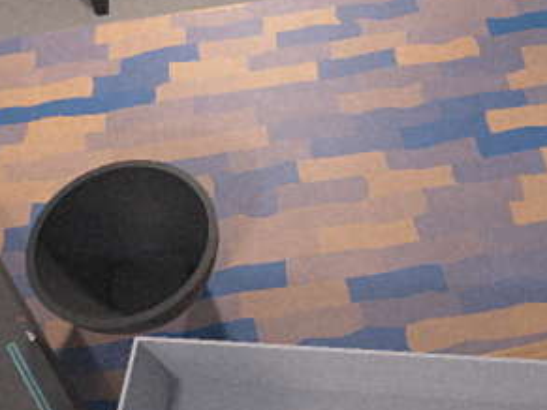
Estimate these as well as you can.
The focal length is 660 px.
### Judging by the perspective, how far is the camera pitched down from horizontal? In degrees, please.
56

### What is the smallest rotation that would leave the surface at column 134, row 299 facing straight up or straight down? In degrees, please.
0

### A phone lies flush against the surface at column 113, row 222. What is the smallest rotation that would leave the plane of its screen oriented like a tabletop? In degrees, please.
62

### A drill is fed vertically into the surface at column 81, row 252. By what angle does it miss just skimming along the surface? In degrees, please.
27

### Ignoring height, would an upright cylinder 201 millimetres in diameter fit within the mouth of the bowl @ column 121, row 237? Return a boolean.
False

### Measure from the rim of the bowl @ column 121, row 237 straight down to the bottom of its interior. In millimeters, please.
54

